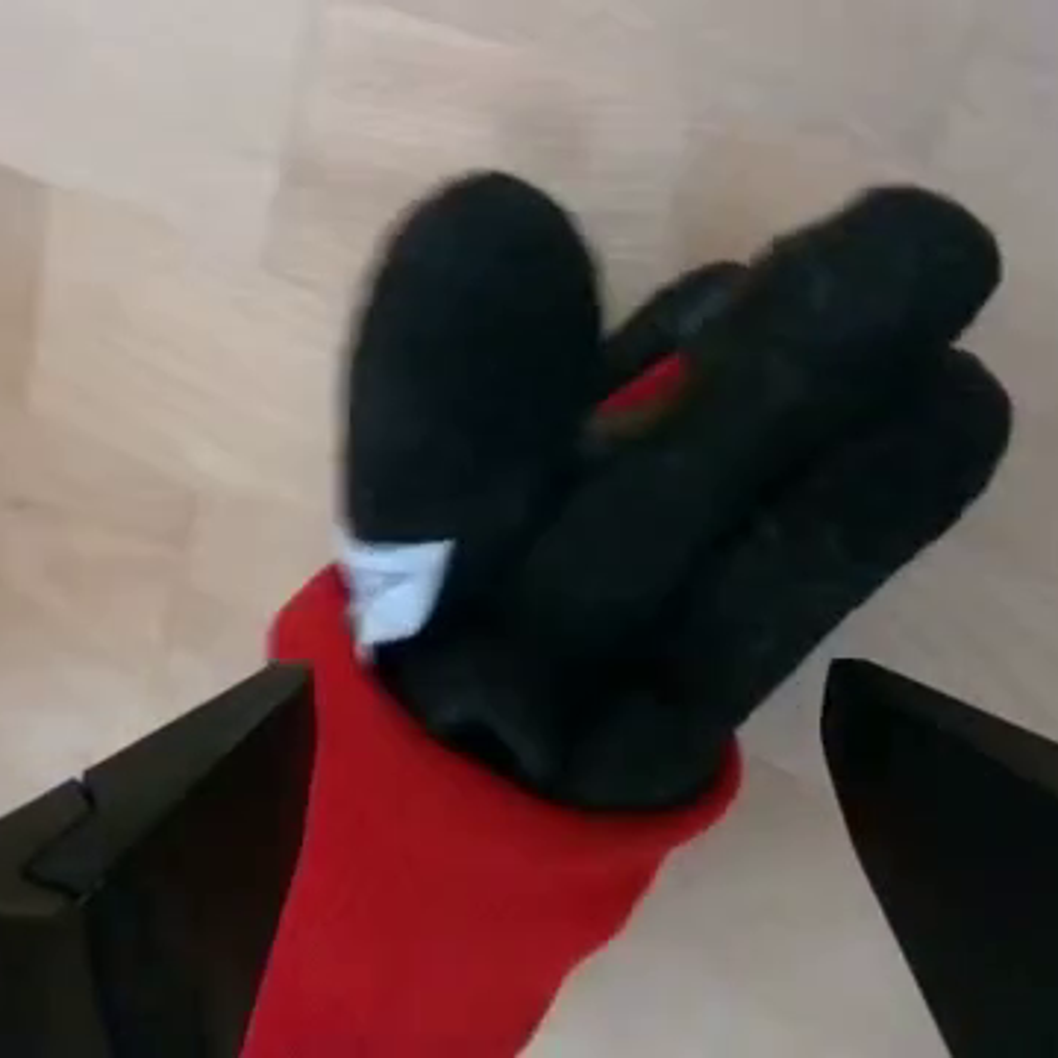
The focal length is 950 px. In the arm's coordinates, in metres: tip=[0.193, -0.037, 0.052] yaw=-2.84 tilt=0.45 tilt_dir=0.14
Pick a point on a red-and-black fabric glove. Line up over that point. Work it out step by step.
Red-and-black fabric glove: pixel (615, 592)
Going straight down, the gripper lands at: (577, 680)
Offset right in the image ~ 0.004 m
Offset up in the image ~ 0.011 m
Image right, in the arm's axes = (cos(yaw), sin(yaw)) = (cos(-2.84), sin(-2.84)) = (-0.955, -0.297)
Image up, in the arm's axes = (-sin(yaw), cos(yaw)) = (0.297, -0.955)
Move = offset right * image right + offset up * image up = 0.004 * (-0.955, -0.297) + 0.011 * (0.297, -0.955) = (-0.001, -0.012) m
Goal = tip + move = (0.193, -0.037) + (-0.001, -0.012) = (0.192, -0.049) m
Distance to move = sqrt((-0.001)**2 + (-0.012)**2) = 0.012 m
Already lined up (within 0.02 m)? 0.012 < 0.02, so yes
